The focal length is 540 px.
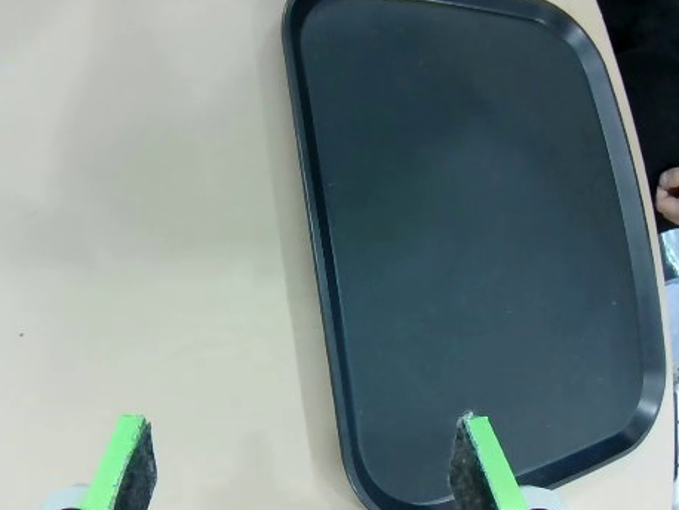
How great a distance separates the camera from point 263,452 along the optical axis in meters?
0.260

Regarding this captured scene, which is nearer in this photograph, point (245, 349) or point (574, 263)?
point (245, 349)

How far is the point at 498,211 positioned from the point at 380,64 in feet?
0.388

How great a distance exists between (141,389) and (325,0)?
25.4 centimetres

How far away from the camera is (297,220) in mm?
287

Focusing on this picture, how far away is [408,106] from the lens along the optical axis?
1.051ft

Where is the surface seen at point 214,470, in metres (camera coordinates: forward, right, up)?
(0.250, -0.063, -0.109)

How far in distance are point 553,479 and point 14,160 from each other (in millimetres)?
371

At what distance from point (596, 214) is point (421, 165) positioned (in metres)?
0.149

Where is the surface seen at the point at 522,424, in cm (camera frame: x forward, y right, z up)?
(31.2, 11.7, -10.5)

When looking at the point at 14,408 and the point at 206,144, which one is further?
the point at 206,144

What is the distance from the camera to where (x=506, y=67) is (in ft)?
1.164

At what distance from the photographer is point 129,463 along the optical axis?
105 millimetres

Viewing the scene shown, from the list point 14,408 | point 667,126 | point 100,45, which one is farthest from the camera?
point 667,126

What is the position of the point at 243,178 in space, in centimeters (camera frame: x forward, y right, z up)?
(28.1, -5.1, 4.1)

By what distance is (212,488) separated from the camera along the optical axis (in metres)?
0.248

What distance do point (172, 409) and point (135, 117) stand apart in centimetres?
15.5

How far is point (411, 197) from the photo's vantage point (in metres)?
0.310

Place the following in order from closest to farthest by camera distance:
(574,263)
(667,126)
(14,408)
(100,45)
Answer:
(14,408) < (100,45) < (574,263) < (667,126)

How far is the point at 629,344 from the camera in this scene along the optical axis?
1.166ft

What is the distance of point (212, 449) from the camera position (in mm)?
252

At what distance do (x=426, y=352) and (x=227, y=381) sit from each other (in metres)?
0.112

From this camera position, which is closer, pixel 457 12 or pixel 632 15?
pixel 457 12
